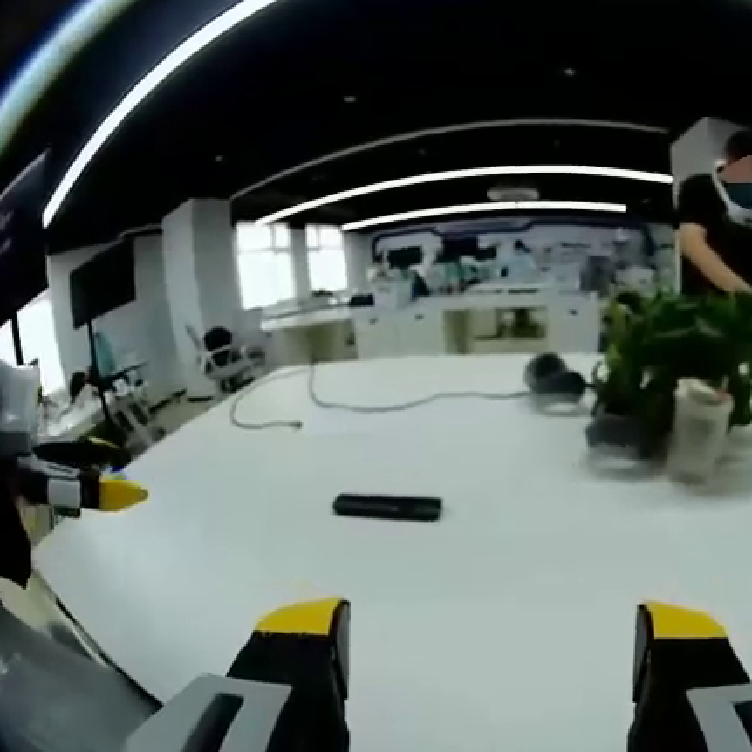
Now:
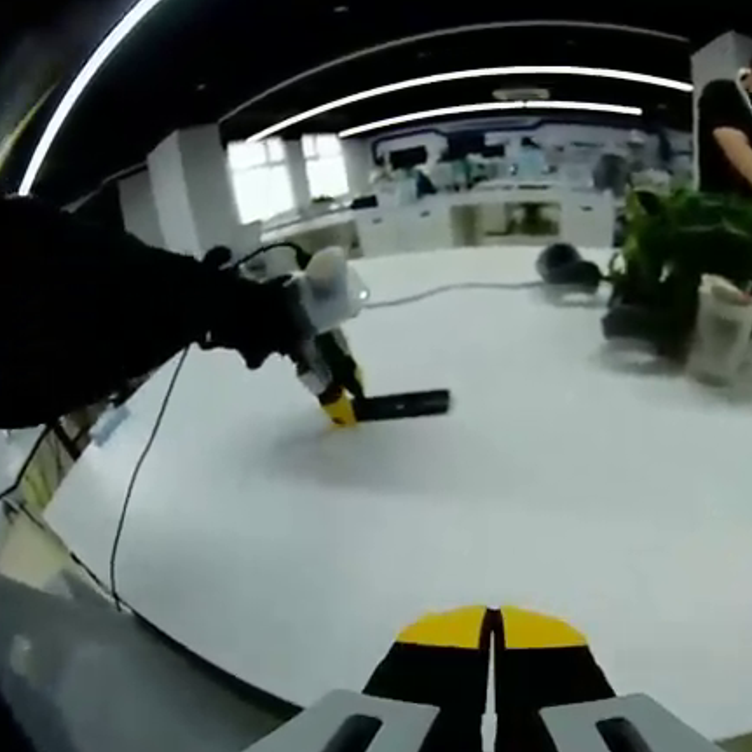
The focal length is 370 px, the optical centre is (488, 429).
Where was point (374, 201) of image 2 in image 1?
[371, 300]
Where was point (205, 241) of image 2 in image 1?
[207, 319]
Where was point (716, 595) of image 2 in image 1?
hidden
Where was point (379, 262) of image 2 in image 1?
[374, 365]
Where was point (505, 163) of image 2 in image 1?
[496, 265]
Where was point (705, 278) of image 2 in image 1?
[681, 382]
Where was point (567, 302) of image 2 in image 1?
[553, 412]
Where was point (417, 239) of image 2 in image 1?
[411, 343]
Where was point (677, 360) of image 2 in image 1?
[658, 462]
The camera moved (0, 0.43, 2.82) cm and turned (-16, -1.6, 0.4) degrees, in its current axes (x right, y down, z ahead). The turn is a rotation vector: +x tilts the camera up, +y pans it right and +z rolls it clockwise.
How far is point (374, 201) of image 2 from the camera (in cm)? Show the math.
Match in image 1: (371, 300)
Lens distortion: too large to triangulate
Depth by eye ~ 269.2 cm
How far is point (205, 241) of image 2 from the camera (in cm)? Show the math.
Match in image 1: (207, 319)
Lens distortion: too large to triangulate
Depth by eye ~ 263.8 cm
